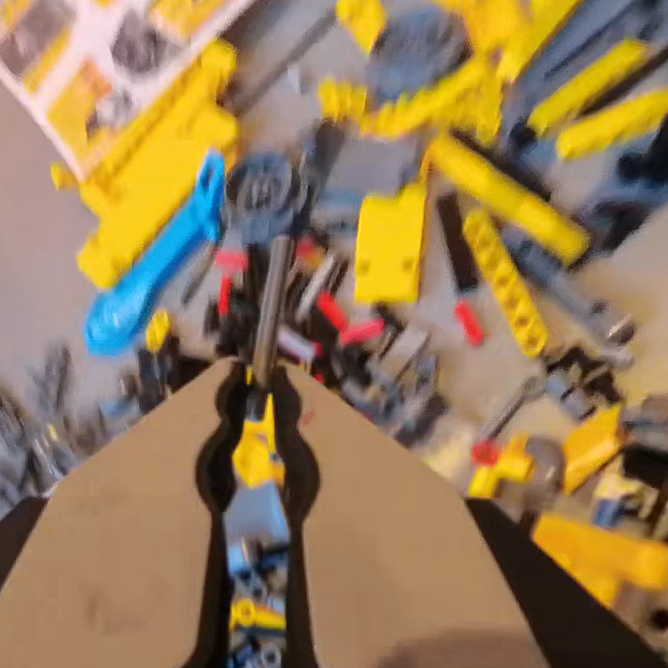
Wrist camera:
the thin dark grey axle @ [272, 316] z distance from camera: 0.15 meters
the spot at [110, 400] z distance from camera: 0.28 meters
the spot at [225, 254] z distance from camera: 0.29 meters
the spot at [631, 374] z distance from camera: 0.22 meters
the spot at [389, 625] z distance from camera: 0.07 meters
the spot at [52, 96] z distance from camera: 0.37 meters
